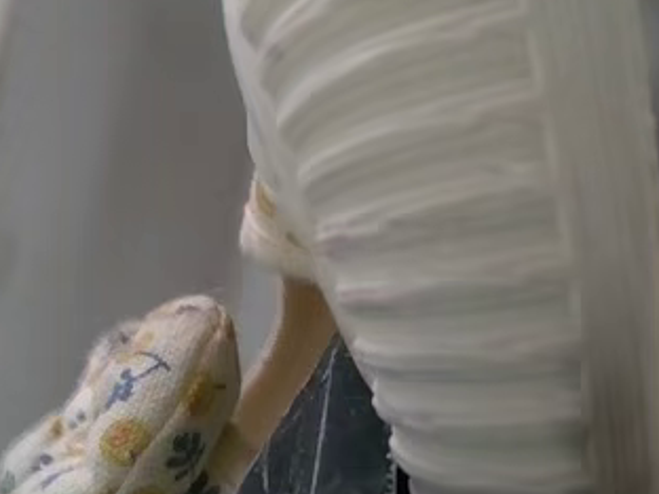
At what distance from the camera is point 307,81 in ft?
0.206

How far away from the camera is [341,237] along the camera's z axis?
61 millimetres

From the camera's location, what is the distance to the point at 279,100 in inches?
2.56

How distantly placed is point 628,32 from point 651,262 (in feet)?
0.053

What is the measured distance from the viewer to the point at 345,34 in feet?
0.198

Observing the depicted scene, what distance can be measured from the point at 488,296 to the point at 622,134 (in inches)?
0.57

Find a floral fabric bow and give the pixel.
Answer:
(110,444)

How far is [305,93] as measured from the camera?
0.063 m

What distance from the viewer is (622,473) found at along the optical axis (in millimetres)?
55

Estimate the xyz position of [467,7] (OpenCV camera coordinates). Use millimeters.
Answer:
(9, -16, 57)

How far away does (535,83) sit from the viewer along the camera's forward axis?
55 mm

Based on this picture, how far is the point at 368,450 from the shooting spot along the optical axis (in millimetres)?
67

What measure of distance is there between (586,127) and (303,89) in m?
0.021

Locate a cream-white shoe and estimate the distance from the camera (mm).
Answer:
(446, 167), 57 mm

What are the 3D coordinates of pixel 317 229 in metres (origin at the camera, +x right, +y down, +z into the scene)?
(-0.001, -0.001, 0.063)
